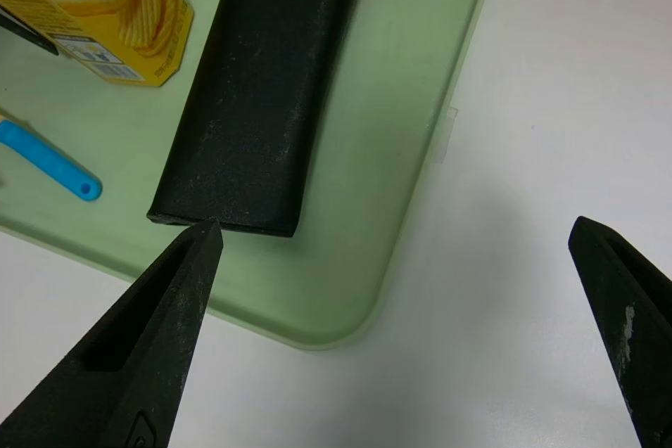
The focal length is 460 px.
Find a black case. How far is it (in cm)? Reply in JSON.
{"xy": [233, 176], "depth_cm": 21.4}
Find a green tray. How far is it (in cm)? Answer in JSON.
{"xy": [299, 286], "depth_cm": 23.5}
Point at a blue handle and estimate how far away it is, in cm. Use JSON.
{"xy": [11, 135], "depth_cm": 27.3}
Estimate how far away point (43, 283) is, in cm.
27.2
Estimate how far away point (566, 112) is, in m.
0.22
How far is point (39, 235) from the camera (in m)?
0.28
